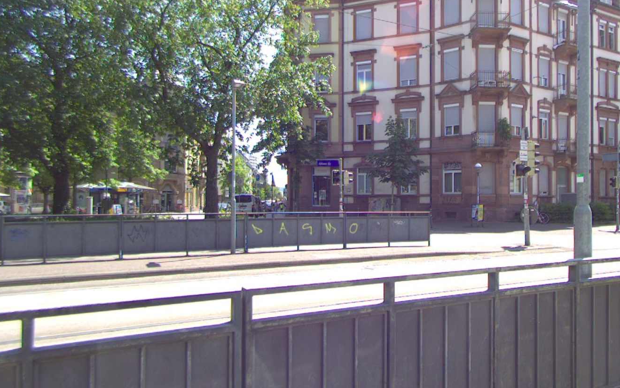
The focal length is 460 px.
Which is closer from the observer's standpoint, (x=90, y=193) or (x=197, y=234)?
(x=197, y=234)

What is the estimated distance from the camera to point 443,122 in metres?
30.7

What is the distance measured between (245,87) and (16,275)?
12.3 m

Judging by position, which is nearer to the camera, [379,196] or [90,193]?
[379,196]

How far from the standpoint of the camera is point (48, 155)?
2122 centimetres

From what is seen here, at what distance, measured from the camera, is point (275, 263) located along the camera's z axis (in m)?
10.1

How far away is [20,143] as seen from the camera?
18.3 metres

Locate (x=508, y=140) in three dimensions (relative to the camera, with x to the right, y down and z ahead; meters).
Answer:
(13.21, -3.39, 29.60)

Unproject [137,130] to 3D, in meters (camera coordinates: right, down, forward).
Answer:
(-7.26, -2.59, 20.37)

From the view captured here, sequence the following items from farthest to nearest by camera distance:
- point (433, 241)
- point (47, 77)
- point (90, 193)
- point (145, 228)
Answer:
point (90, 193) → point (47, 77) → point (433, 241) → point (145, 228)

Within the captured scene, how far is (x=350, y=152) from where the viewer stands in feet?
111

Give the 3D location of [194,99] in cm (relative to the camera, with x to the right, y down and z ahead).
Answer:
(-512, -410, 2141)

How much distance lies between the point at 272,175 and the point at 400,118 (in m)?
8.94

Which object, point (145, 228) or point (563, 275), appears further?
point (145, 228)

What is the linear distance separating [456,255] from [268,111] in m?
10.8

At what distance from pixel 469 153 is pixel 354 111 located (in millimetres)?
9059

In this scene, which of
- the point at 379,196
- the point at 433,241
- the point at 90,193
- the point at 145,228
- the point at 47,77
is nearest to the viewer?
the point at 145,228

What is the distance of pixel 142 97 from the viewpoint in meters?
17.8

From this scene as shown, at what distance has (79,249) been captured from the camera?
1044 centimetres

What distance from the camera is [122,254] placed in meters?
11.0

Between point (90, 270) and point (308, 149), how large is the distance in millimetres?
22588

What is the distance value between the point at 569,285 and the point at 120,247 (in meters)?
9.24

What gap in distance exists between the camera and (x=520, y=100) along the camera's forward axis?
1181 inches
